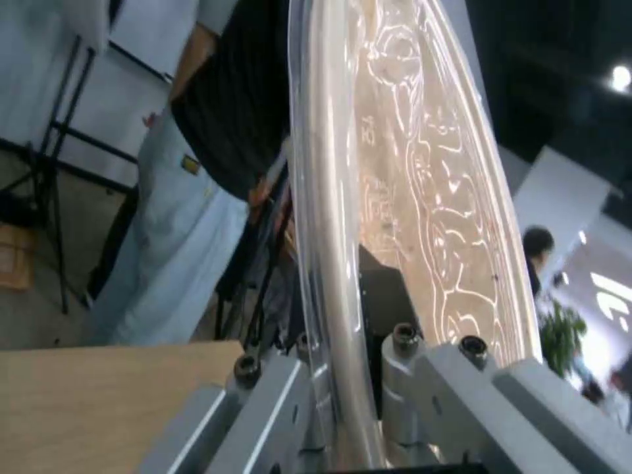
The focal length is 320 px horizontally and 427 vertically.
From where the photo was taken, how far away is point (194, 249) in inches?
30.45

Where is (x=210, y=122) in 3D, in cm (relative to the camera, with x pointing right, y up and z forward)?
(-23.4, 19.7, 70.4)

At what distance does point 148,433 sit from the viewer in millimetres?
448

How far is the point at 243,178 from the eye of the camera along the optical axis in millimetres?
780

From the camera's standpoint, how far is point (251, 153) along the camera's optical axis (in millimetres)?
747

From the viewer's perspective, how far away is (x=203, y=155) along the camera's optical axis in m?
0.722

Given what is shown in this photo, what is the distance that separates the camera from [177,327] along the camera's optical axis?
83.0 centimetres

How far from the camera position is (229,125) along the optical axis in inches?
27.92

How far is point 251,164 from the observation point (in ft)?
2.510

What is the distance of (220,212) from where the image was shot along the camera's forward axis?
2.570 ft
